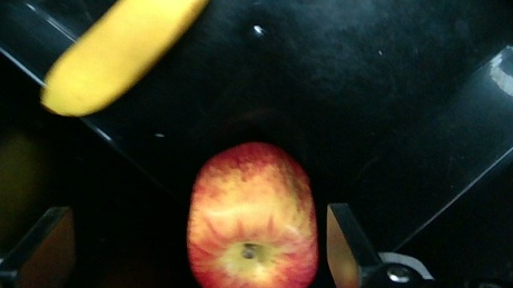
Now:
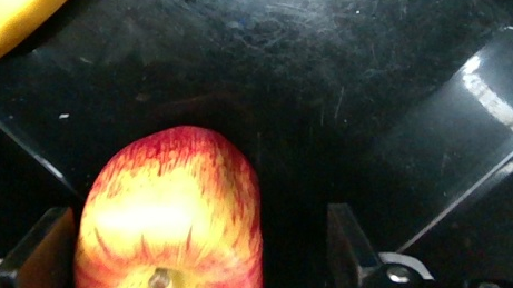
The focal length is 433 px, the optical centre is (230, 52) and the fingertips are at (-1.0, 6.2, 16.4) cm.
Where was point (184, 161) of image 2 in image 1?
[259, 170]
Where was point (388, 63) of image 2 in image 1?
[405, 90]
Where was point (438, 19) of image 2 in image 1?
[443, 55]
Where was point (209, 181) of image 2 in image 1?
[279, 184]
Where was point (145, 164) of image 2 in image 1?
[231, 172]
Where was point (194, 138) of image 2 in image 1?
[263, 152]
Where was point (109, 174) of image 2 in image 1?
[206, 180]
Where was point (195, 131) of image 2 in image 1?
[262, 146]
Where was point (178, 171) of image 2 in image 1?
[257, 178]
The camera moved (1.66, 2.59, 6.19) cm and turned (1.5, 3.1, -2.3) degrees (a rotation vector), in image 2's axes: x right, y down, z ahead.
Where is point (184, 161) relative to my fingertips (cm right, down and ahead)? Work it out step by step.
In image 1: (259, 170)
Lens distortion: small
Without the rotation = (259, 170) rotated by (-1.5, -3.1, 2.3) degrees = (231, 183)
Parallax in x = 231 - 184 = 47 px
Pixels from centre = 231 - 230 = 1 px
Depth = (focal length * move right - pixels from centre * move ahead) / parallax = (433 * 1.66 - 1 * 6.19) / 47 = (718.78 - 6.19) / 47 = 712.59 / 47 = 15.2 cm
Right of the camera = (x - centre x) * depth / focal length = (184 - 230) * 15.2 / 433 = -1.6 cm
Down from the camera = (y - centre y) * depth / focal length = (161 - 52) * 15.2 / 433 = 3.8 cm
Offset = (right, down, depth) - fingertips = (-1.6, 3.8, 15.2) - (-1.0, 6.2, 16.4) = (-0.6, -2.4, -1.2) cm
Between the fingers? no
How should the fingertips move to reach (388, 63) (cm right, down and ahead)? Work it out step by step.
In image 1: (405, 90)
Lens distortion: small
Without the rotation = (405, 90) rotated by (-1.5, -3.1, 2.3) degrees = (377, 107)
Parallax in y = 107 - 63 = 44 px
Pixels from centre = 107 - 52 = 55 px
Depth = (focal length * move down - pixels from centre * move ahead) / parallax = (433 * 2.59 - 55 * 6.19) / 44 = (1121.47 - 340.45) / 44 = 781.02 / 44 = 17.8 cm
Right of the camera = (x - centre x) * depth / focal length = (388 - 230) * 17.8 / 433 = 6.5 cm
Down from the camera = (y - centre y) * depth / focal length = (63 - 52) * 17.8 / 433 = 0.5 cm
Offset = (right, down, depth) - fingertips = (6.5, 0.5, 17.8) - (-1.0, 6.2, 16.4) = (7.5, -5.7, 1.4) cm
Between the fingers? no
